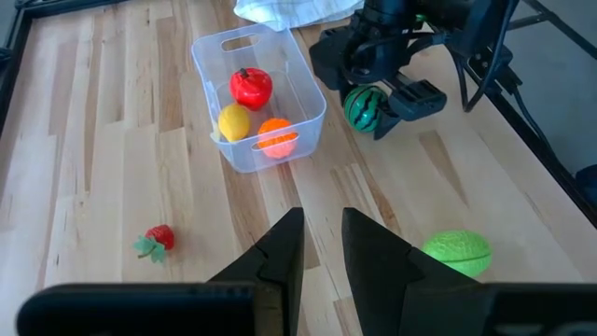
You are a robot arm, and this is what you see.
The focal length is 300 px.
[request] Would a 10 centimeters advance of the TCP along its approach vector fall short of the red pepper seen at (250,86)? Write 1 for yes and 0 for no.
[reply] 1
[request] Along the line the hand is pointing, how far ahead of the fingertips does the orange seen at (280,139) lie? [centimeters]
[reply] Roughly 24.6 centimeters.
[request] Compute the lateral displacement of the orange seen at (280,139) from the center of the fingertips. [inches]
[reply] Left: 1.4 inches.
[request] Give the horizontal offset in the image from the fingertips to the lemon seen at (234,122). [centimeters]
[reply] Left: 9.6 centimeters.
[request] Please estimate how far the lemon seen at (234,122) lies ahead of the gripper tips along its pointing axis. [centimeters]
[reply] Roughly 28.9 centimeters.
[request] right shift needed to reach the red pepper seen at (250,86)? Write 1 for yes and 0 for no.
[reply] 0
